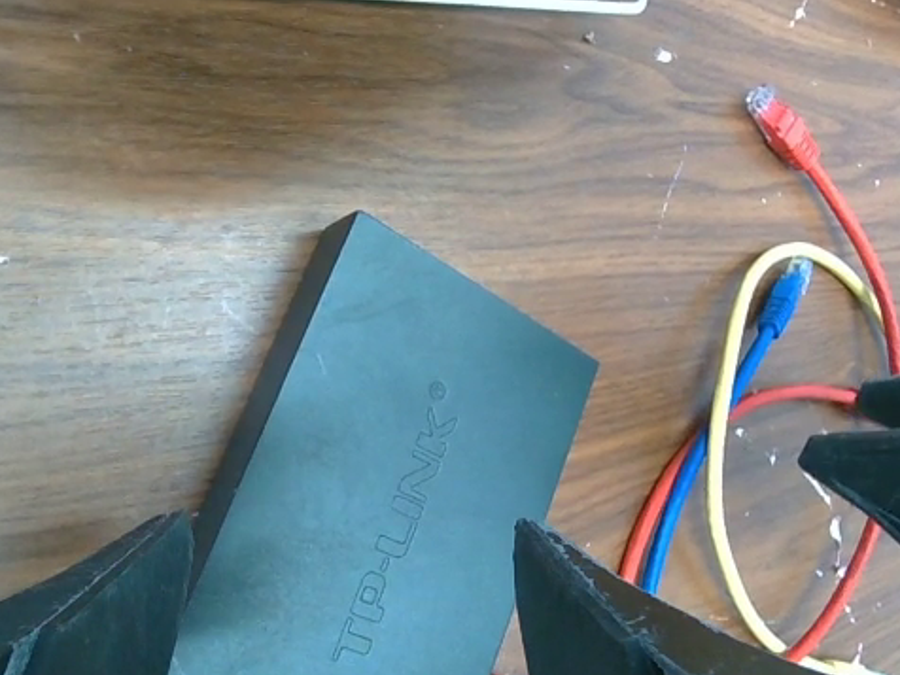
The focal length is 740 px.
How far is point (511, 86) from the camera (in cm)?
26.2
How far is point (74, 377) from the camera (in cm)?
19.6
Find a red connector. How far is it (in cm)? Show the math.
Pixel: (787, 135)
Endpoints: (749, 93), (816, 165)
Size in pixels = √((816 - 749)² + (165 - 93)²) = 98 px
Real size ≈ 4.5 cm
Distance = focal length × real size / size in pixels = 740 × 4.5 / 98 = 34.0 cm
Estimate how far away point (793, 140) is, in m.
0.32
